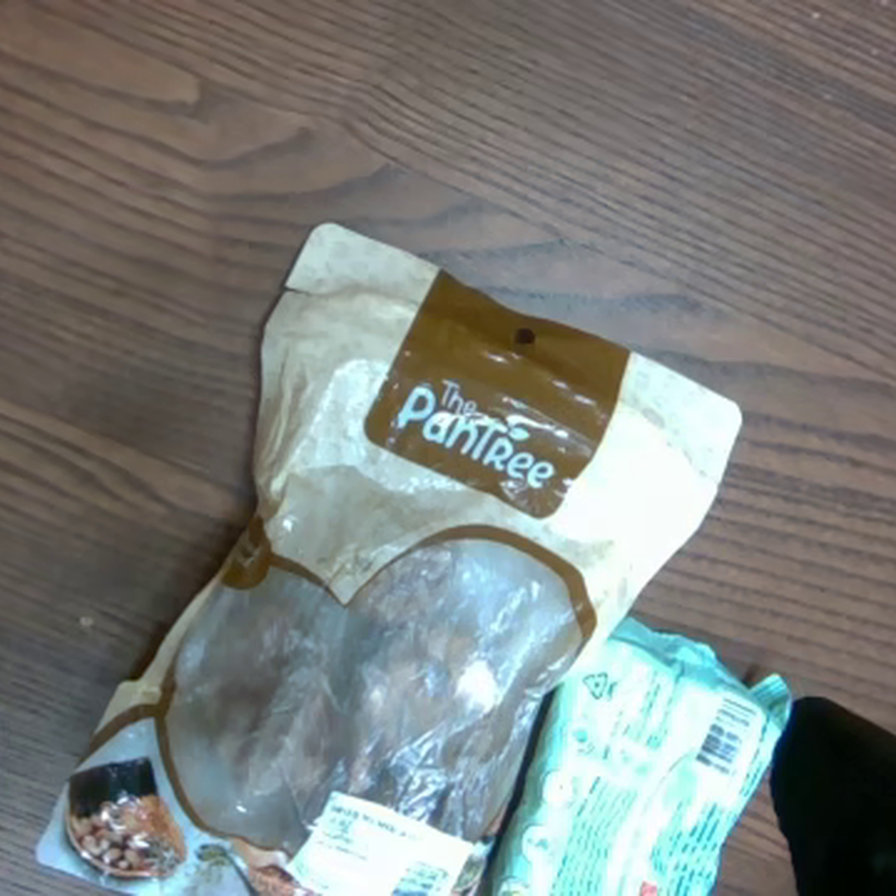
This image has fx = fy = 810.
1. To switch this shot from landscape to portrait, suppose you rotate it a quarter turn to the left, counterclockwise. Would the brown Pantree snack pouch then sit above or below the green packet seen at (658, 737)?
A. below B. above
A
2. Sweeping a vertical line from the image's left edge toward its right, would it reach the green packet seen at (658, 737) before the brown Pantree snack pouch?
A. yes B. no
B
